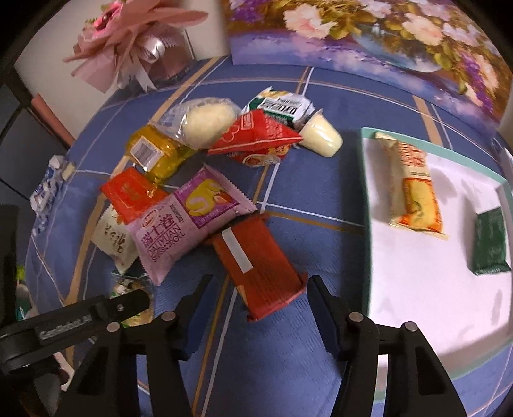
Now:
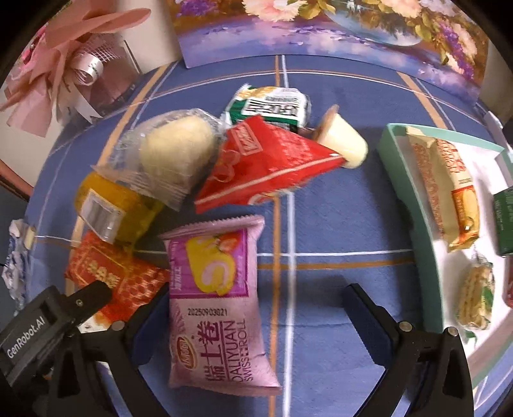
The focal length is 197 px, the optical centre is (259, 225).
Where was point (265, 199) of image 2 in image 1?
[255, 162]
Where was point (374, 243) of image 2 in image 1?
[329, 210]
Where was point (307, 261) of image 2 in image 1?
[273, 210]
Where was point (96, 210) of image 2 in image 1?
[143, 149]
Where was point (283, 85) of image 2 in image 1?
[301, 92]
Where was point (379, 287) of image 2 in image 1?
[324, 243]
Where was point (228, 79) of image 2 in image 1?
[262, 81]
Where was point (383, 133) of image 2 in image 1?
[359, 134]
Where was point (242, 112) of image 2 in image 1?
[258, 107]
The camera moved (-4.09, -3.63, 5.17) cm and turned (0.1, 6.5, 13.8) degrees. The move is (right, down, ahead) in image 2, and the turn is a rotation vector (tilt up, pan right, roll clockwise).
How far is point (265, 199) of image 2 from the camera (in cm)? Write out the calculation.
Same point in image 1: (255, 162)
Lens distortion: small
With the camera's turn undone = (255, 162) rotated by (-0.1, -6.5, -13.8) degrees = (218, 167)
Disparity in x = 218 - 265 = -47 px
Pixels from centre = 218 - 259 = -41 px
Depth = (focal length · move right - pixels from centre · move ahead) / disparity = (197 · (-4.09) - (-41) · 5.17) / (-47) = (-805.73 - (-211.97)) / (-47) = -593.76 / (-47) = 12.6 cm
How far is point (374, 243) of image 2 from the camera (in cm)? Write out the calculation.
Same point in image 1: (329, 210)
Lens distortion: too large to triangulate
Estimated depth ≈ 11.7 cm
